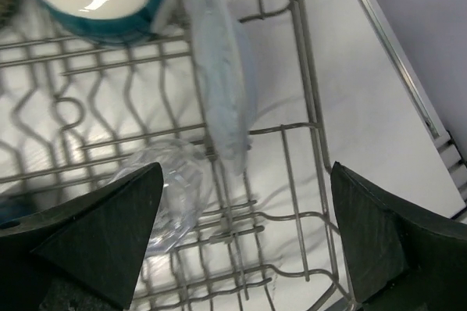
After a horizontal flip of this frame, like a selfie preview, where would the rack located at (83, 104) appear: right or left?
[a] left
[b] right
[b]
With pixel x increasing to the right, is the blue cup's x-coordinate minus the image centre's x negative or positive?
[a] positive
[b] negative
[b]
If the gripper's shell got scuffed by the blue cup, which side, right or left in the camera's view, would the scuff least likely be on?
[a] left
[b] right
[b]
